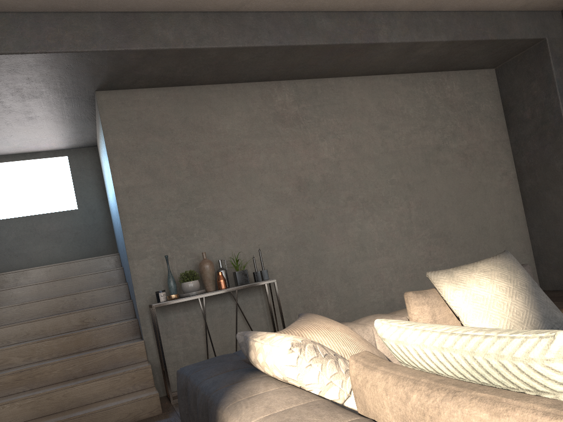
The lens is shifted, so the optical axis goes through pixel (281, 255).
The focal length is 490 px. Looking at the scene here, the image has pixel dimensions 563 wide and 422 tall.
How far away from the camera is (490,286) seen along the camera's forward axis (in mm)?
2287

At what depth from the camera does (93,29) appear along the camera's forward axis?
360 cm

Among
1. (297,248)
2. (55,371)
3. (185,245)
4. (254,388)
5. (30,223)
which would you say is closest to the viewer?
(254,388)

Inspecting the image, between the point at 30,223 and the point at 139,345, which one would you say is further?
the point at 30,223

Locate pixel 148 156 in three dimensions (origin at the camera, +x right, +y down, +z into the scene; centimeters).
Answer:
(-120, -90, 440)

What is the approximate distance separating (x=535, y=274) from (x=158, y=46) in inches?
193

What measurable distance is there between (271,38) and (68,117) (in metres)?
2.18

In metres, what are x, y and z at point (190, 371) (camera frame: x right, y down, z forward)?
(-0.38, 0.49, 2.05)

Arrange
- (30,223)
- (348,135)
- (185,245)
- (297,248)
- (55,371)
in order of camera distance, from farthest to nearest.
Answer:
(30,223), (348,135), (297,248), (185,245), (55,371)

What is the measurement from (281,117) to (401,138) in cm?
141

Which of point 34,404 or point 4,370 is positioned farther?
point 4,370

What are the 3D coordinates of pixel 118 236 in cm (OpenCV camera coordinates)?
(-169, -20, 502)

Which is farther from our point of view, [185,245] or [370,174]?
[370,174]

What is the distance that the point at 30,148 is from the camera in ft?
17.9

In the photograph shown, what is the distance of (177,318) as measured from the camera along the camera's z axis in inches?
172

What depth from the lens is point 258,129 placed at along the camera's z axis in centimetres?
478

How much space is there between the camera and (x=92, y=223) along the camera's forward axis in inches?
226

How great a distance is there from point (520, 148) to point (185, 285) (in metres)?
4.28

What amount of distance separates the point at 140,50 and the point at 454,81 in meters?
3.70

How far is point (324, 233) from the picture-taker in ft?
16.2

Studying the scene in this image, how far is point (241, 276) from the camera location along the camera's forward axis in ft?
14.4

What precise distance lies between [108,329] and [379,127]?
3.46 meters

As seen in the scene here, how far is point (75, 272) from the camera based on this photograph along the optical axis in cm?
537
